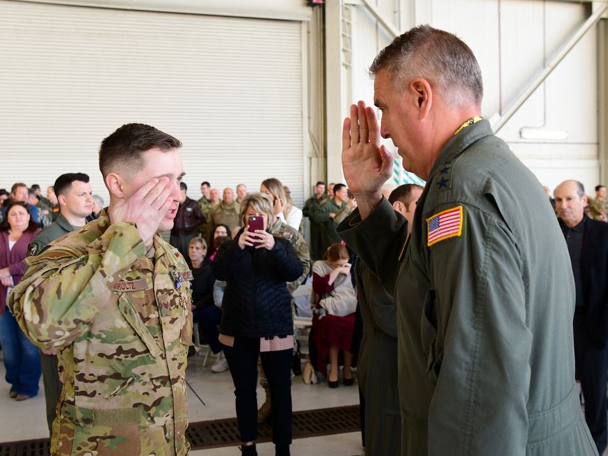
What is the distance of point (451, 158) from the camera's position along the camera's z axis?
1.35 m

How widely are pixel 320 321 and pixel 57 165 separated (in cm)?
817

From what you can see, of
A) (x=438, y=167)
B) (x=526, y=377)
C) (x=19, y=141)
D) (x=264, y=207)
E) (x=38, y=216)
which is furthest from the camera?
(x=19, y=141)

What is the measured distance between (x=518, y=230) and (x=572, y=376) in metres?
0.43

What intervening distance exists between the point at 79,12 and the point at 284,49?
13.8 feet

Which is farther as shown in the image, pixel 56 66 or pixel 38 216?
pixel 56 66

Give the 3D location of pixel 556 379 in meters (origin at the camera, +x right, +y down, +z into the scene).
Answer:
(0.56, 0.34, 1.29)

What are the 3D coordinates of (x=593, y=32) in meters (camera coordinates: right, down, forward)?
(7.05, -4.75, 14.09)

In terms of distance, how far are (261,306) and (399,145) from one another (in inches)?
89.8

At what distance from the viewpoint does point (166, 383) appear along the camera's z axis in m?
1.91

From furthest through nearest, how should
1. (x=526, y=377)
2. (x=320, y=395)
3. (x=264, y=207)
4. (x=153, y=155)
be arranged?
1. (x=320, y=395)
2. (x=264, y=207)
3. (x=153, y=155)
4. (x=526, y=377)

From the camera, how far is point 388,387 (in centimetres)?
275

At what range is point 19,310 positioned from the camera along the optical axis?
1.66 metres

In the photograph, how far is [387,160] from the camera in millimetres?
1906

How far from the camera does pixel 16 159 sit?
1123 centimetres

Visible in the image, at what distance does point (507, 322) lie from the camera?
3.74 ft

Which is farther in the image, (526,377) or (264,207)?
(264,207)

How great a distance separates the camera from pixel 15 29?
36.3 feet

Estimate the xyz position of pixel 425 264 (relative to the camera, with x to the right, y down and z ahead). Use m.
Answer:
(0.28, 0.08, 1.32)

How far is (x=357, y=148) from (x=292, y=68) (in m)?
11.1

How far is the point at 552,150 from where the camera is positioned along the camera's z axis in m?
13.9

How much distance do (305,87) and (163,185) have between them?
11.2 metres
